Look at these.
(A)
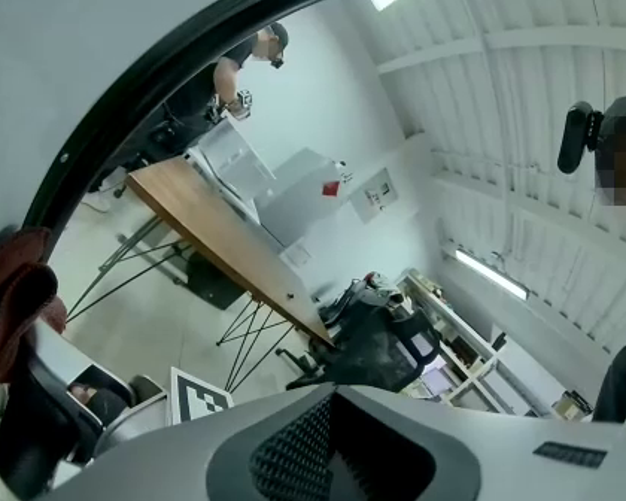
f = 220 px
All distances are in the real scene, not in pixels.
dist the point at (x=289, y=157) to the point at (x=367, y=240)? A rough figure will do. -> 144 centimeters
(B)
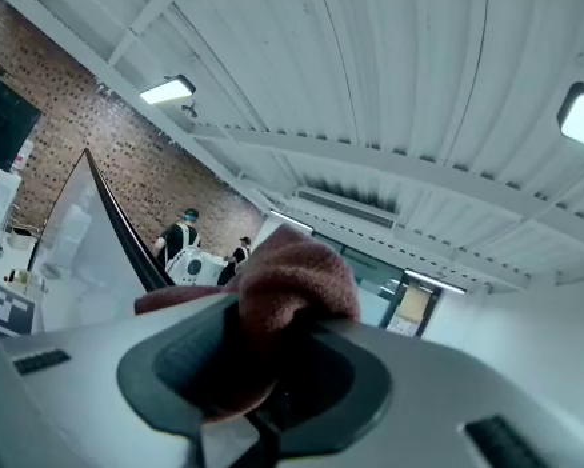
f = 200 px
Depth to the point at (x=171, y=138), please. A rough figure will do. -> 260 centimeters
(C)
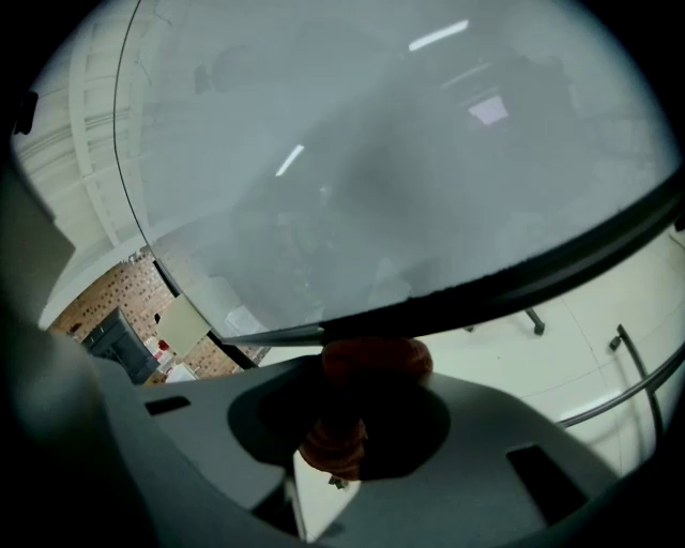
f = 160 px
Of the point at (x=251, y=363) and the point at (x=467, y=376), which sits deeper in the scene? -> the point at (x=467, y=376)
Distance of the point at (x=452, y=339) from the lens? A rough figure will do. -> 77 centimeters
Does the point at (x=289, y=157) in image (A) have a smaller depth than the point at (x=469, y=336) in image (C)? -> no
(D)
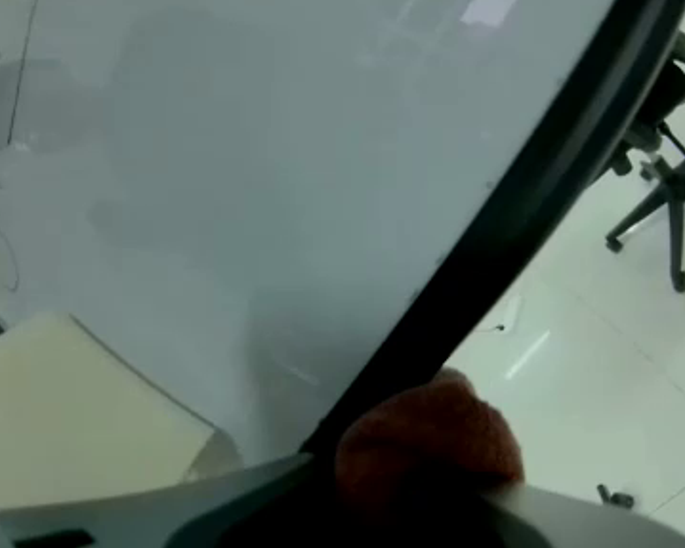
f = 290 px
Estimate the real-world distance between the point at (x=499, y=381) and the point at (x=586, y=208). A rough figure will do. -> 91 centimeters
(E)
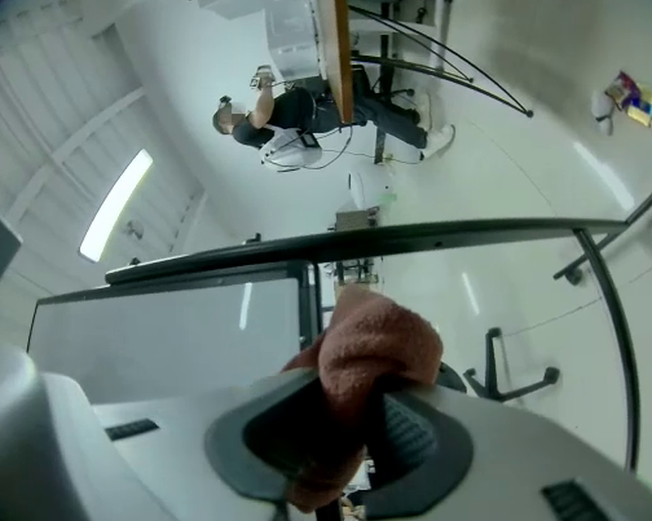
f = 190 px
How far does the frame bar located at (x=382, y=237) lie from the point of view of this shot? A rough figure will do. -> 18 centimeters
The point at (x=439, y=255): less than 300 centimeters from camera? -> yes
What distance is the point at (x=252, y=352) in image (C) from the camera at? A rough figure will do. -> 218 centimeters
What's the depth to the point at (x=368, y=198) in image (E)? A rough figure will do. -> 228 centimeters
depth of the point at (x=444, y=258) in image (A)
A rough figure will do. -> 387 centimeters
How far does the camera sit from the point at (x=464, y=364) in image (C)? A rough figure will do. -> 63 centimeters
